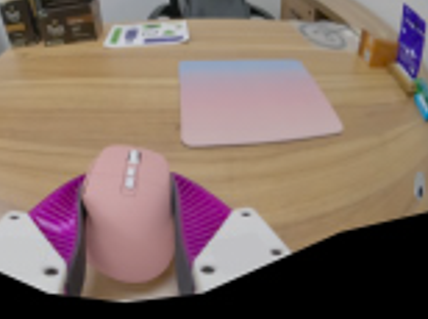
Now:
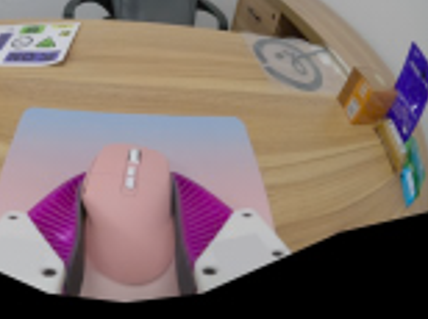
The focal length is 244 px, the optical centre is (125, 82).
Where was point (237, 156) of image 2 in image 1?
[301, 75]
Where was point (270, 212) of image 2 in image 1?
[326, 98]
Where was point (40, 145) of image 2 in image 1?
[197, 76]
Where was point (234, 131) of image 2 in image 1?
[296, 66]
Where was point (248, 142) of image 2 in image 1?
[305, 70]
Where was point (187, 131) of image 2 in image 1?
[272, 66]
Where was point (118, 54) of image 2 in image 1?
[218, 35]
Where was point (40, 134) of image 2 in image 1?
[194, 71]
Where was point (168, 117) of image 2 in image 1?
[260, 61]
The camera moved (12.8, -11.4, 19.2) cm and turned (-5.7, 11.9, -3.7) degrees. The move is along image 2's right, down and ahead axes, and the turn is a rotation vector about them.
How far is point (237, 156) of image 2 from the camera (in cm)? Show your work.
Match in image 1: (301, 75)
Lens distortion: too large to triangulate
Estimated depth ≈ 23.3 cm
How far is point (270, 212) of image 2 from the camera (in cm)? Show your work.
Match in image 1: (326, 98)
Lens distortion: too large to triangulate
Estimated depth ≈ 18.0 cm
